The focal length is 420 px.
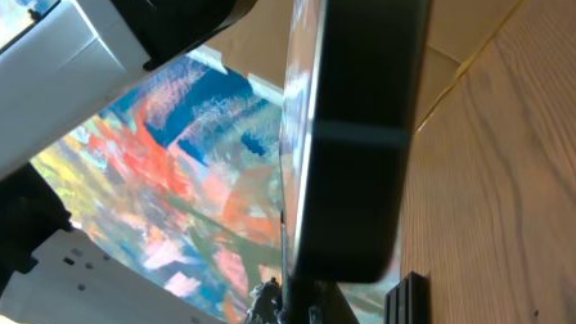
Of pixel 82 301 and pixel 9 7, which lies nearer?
pixel 82 301

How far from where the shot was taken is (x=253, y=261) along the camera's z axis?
114.8 cm

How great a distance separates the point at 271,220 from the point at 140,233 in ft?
1.40

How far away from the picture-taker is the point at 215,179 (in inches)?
40.34

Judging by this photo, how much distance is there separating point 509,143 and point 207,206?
781mm

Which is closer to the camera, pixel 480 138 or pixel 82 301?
pixel 82 301

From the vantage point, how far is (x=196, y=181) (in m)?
1.05

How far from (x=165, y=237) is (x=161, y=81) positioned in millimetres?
487

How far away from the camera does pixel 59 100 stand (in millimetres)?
222

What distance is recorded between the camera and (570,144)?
1.208 feet

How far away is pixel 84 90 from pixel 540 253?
35.5 cm

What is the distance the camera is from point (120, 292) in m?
0.32

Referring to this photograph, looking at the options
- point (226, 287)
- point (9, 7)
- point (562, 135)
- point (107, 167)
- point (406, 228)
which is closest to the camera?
point (562, 135)

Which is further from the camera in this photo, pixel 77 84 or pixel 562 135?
pixel 562 135

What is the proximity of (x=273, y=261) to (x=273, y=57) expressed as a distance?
0.58 meters

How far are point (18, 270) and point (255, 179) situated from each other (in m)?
0.71

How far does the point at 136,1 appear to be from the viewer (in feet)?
0.62

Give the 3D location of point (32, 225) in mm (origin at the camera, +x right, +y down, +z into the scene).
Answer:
(-192, 48, 312)

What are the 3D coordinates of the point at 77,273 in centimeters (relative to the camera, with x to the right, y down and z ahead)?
(-15.6, 8.3, 30.9)

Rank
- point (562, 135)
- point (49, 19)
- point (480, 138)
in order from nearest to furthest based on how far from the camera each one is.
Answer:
point (49, 19), point (562, 135), point (480, 138)

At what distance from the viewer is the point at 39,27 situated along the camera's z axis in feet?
0.68

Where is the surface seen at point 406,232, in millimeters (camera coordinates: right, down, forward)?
(174, 103, 613)

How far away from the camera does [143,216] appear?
1.17m
